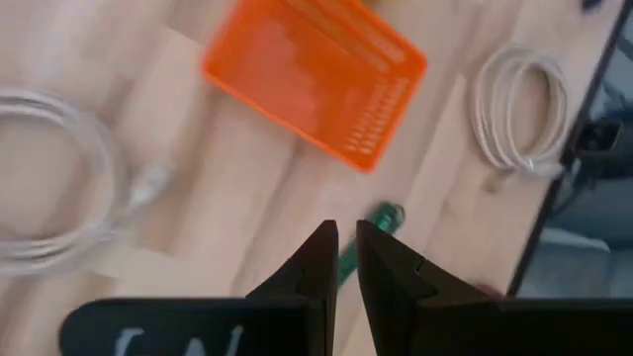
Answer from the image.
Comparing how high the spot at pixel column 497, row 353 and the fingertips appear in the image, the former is lower.
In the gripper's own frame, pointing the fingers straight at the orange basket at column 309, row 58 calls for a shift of 0.8 in left and 2.4 in up.
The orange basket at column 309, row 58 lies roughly 8.9 in from the fingertips.
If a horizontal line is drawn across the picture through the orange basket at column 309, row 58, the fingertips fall below it.
